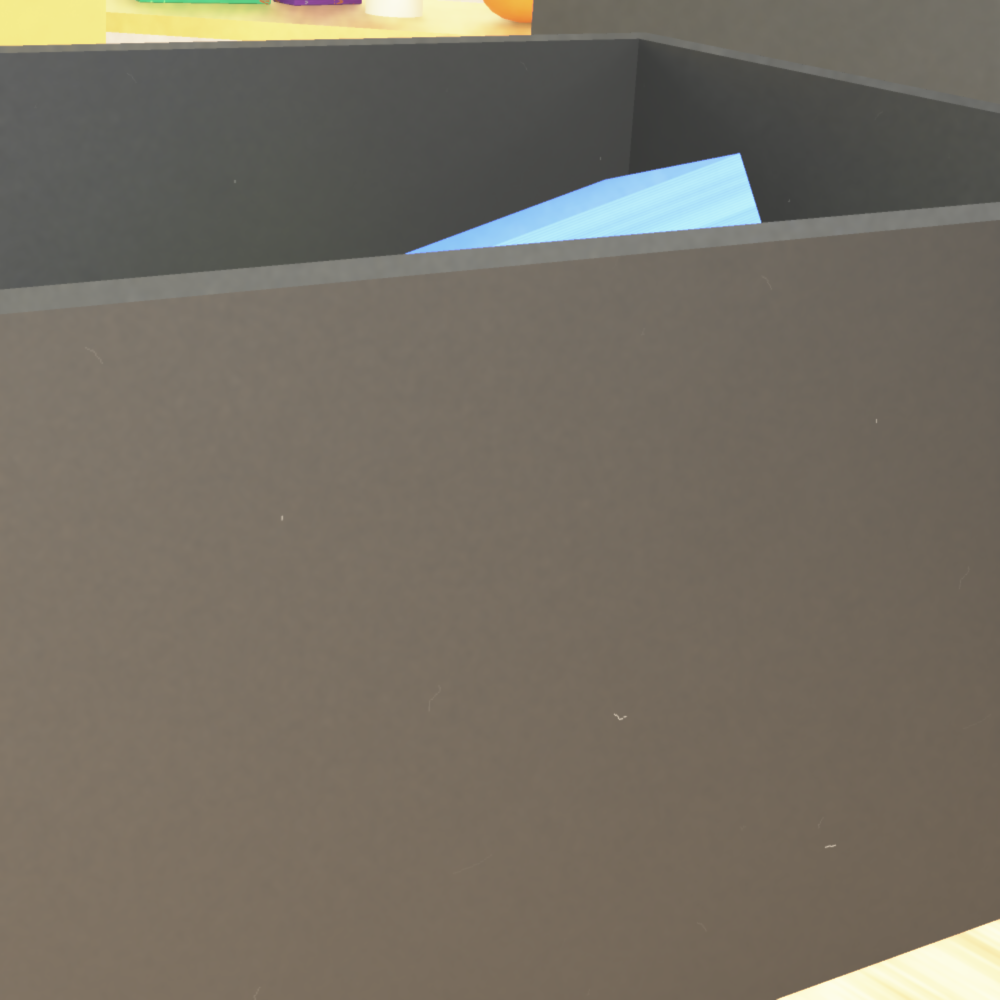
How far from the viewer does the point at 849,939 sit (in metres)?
0.338

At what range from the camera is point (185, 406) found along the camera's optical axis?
0.789ft

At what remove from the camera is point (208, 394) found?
242mm

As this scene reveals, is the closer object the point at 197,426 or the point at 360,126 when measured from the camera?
the point at 197,426

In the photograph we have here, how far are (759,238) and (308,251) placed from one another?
0.648 ft

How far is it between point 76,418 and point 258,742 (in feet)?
0.163

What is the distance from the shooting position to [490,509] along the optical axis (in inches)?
10.64

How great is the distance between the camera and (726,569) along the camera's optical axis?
0.978ft

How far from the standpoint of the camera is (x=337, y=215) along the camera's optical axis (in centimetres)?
46.9

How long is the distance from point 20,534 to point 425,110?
0.851 feet

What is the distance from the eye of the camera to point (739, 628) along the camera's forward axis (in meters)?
0.303

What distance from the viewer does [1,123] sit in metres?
0.418

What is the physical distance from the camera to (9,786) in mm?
242

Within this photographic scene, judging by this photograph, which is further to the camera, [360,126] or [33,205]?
[360,126]

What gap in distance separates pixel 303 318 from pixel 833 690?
11.3cm

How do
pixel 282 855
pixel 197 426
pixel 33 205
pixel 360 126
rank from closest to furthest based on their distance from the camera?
pixel 197 426 < pixel 282 855 < pixel 33 205 < pixel 360 126

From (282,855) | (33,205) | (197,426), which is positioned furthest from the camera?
(33,205)

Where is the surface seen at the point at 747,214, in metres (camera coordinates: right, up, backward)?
(0.039, 0.045, -0.339)

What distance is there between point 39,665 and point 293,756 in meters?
0.038

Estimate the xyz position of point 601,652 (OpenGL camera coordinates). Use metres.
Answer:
(0.014, -0.020, -0.289)

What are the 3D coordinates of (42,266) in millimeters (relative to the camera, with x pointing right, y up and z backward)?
(-92, 47, -432)
